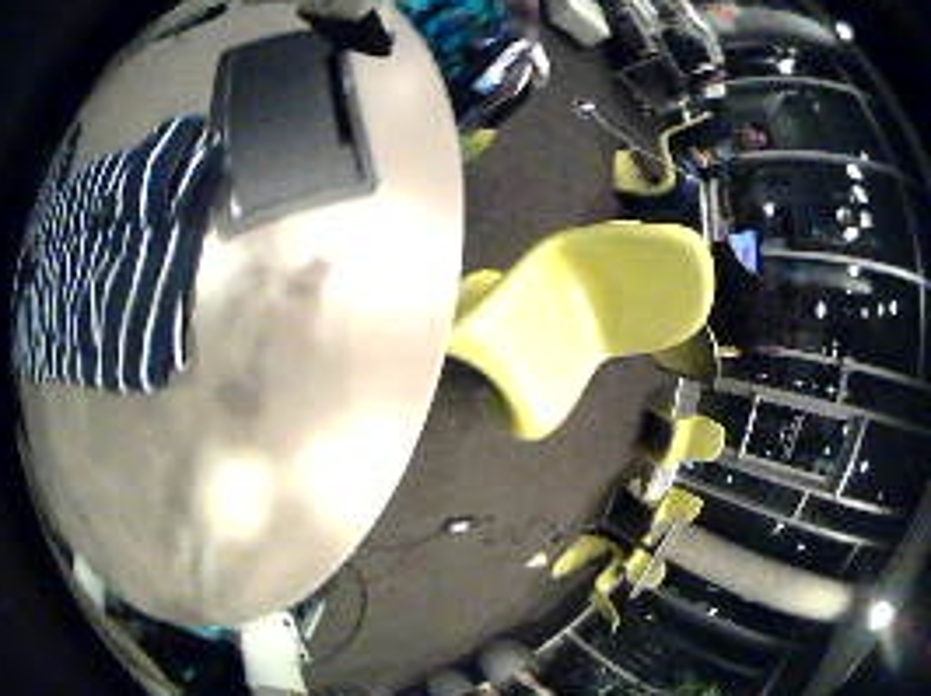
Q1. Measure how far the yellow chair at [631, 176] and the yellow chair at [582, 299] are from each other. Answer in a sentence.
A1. I get 154.7 cm.

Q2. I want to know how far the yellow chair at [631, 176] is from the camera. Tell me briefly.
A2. Looks like 155.6 cm.

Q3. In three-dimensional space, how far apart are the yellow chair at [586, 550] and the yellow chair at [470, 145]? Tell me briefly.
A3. Estimated: 288.2 cm.

